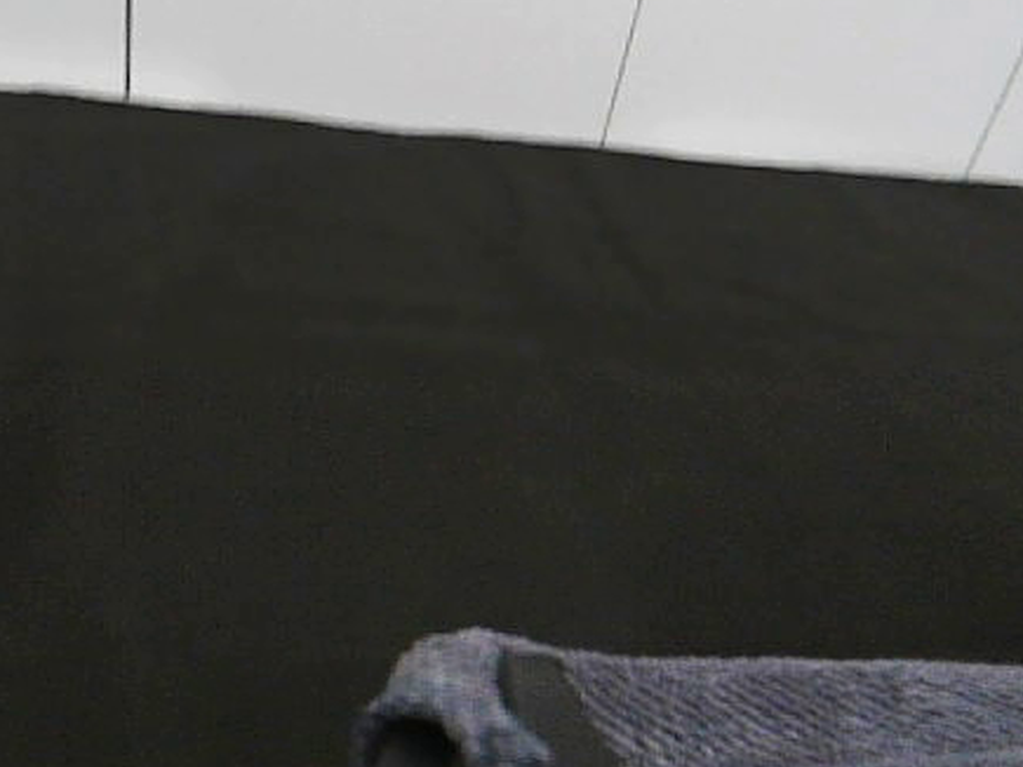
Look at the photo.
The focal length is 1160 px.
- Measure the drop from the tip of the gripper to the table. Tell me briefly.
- To bring its tips level with the table, the hand must descend 0.241 metres.
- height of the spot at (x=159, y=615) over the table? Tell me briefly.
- Relative to the table, the height of the spot at (x=159, y=615) is 0.000 metres.
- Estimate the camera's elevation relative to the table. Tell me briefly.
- The lens's height over the table is 0.334 metres.
